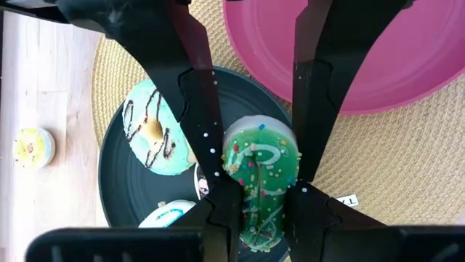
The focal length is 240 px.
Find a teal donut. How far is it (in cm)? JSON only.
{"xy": [149, 138], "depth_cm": 20.0}
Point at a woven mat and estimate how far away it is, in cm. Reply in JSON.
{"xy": [407, 160], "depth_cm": 18.2}
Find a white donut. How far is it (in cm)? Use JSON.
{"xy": [163, 213], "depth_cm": 20.0}
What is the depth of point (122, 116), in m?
0.221
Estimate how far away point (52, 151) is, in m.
0.274
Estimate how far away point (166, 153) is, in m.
0.188
